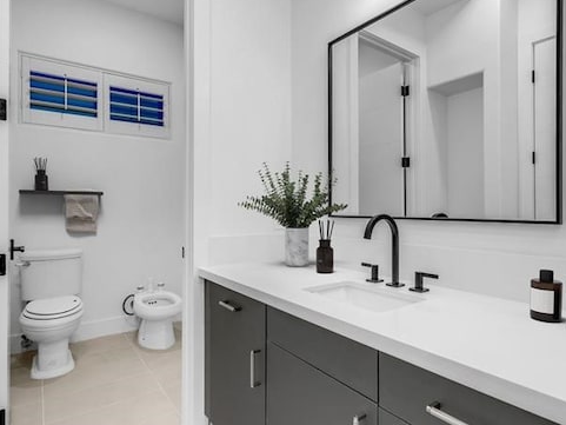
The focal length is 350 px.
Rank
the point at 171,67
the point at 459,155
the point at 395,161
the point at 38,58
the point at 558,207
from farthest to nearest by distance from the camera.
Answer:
the point at 171,67 → the point at 38,58 → the point at 395,161 → the point at 459,155 → the point at 558,207

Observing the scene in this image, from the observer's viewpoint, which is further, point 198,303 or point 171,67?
point 171,67

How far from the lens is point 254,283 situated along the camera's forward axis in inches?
54.3

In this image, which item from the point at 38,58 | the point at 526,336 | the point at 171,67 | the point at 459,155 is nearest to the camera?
the point at 526,336

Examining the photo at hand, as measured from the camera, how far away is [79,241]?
9.81 ft

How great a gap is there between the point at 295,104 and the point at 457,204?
118 cm

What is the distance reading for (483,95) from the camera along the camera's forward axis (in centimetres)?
122

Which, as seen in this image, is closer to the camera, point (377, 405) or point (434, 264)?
point (377, 405)

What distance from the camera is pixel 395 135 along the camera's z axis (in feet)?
5.08

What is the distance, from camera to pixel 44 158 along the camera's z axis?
2869 millimetres

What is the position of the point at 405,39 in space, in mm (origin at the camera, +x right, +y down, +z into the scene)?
(528, -739, 1501)

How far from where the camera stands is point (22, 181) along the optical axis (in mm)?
2801

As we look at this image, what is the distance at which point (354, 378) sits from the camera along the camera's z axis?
89 cm

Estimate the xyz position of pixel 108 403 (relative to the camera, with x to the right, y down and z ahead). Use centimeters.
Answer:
(-100, 110, 208)

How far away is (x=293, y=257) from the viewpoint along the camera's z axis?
174cm

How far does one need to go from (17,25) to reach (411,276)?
328 cm

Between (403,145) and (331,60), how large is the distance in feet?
2.21

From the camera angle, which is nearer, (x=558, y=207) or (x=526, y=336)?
(x=526, y=336)

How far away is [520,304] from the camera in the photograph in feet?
3.44

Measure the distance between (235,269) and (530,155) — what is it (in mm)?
1288

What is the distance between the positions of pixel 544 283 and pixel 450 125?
0.68 meters

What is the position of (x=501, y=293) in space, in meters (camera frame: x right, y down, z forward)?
(0.73, 0.27, 1.12)

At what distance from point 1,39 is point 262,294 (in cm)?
147
